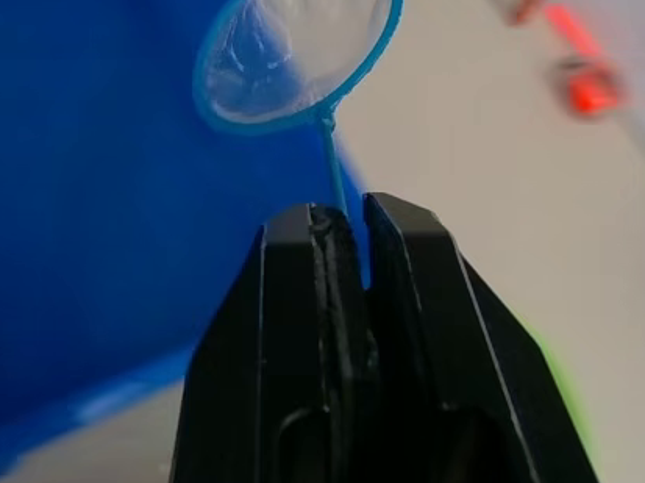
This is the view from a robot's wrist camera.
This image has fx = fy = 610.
(1) Find the distance between the surface at column 352, row 250 and the camera. Answer in millimeters. Roughly is fine.
Solution: About 77 mm.
(2) Find the distance between the surface at column 561, row 63 and the camera. Answer in millimeters. Roughly is fine.
Solution: About 568 mm.
(3) Find the distance between the surface at column 291, row 94 and the camera. Answer in millimeters. Roughly is fine.
Solution: About 189 mm.
(4) Find the distance between the surface at column 281, row 28 and the camera. Answer in millimeters. Roughly is fine.
Solution: About 189 mm.
(5) Find the distance between the surface at column 591, row 135 and the camera. Answer in millimeters. Roughly is fine.
Solution: About 541 mm.
(6) Find the distance between the surface at column 472, row 318 and the camera. Answer in millimeters. Roughly is fine.
Solution: About 66 mm.
(7) What distance is the surface at column 492, row 329 from the camera at (millimeters)? Roughly is fine.
Solution: About 65 mm.
